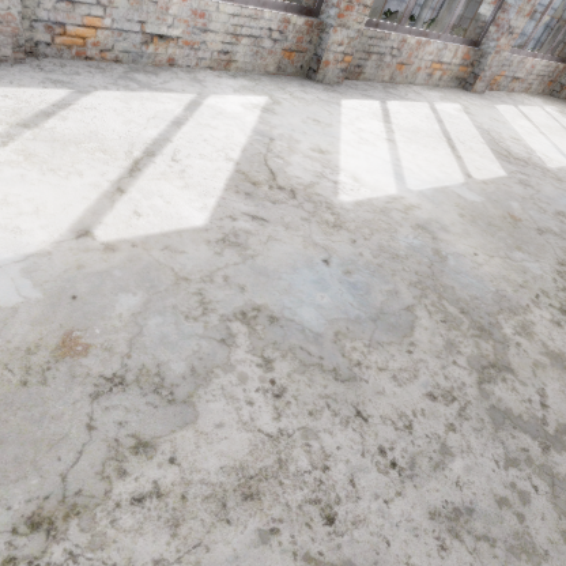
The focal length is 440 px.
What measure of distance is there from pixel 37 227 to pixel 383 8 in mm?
30314

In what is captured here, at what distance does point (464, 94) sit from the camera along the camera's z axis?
9.28 meters

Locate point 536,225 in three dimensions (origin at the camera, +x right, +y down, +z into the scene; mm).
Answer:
(2545, -550, 4818)

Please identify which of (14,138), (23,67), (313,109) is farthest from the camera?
(313,109)

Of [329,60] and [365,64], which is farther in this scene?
[365,64]

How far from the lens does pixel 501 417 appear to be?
7.82 feet

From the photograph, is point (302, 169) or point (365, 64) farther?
point (365, 64)

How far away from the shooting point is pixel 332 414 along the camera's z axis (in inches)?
79.5

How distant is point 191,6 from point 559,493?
5453mm

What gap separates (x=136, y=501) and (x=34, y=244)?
1.53 meters

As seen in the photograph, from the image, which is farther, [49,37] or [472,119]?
[472,119]

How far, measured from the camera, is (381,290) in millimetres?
2970

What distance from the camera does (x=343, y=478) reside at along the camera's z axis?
177cm

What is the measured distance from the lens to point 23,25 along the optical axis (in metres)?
4.05

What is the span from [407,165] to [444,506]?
156 inches

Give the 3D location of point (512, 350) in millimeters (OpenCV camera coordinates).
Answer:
(1436, 447, 2906)

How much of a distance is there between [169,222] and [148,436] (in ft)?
5.11

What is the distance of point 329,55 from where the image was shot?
6.51 metres

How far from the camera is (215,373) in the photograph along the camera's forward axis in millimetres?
1977

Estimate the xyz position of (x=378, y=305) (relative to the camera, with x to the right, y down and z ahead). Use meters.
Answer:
(0.59, 0.16, 2.83)

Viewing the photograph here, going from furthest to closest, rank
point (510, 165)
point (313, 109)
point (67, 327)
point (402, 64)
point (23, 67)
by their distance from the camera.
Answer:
1. point (402, 64)
2. point (510, 165)
3. point (313, 109)
4. point (23, 67)
5. point (67, 327)

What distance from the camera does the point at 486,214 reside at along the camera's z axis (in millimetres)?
4631

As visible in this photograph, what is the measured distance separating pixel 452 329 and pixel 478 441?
33.1 inches
